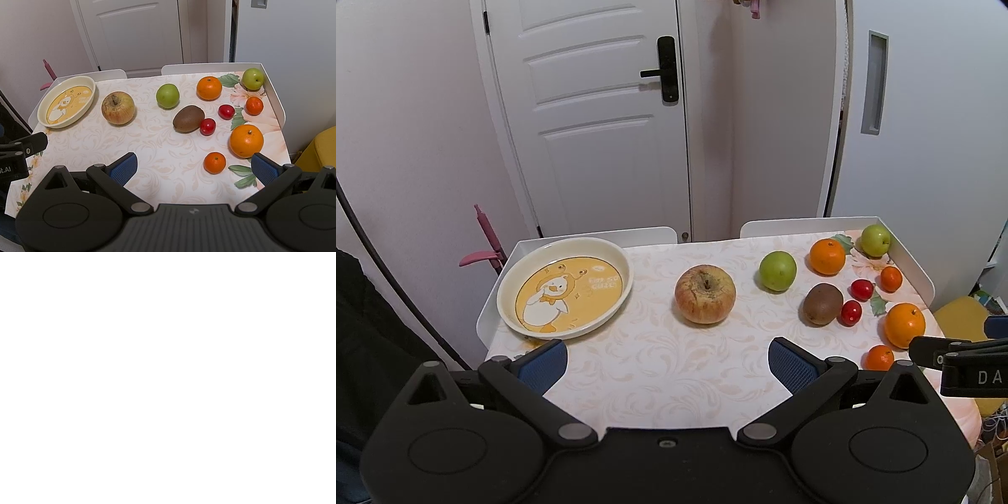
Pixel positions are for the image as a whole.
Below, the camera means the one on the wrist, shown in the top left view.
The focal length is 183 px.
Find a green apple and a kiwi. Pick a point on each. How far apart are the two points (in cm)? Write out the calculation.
Green apple: at (167, 96), depth ≈ 38.1 cm
Kiwi: at (188, 118), depth ≈ 34.7 cm
Difference in the image plane ≈ 6.4 cm
Depth difference = 38.1 − 34.7 = 3.4 cm
Total distance = √(difference in the image plane² + depth difference²) = √(6.4² + 3.4²) = 7.2 cm
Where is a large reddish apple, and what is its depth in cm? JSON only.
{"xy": [118, 108], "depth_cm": 34.5}
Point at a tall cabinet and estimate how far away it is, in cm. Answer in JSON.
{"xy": [313, 34], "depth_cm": 45.6}
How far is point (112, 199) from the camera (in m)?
0.062
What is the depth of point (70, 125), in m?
0.387
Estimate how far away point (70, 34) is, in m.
1.065
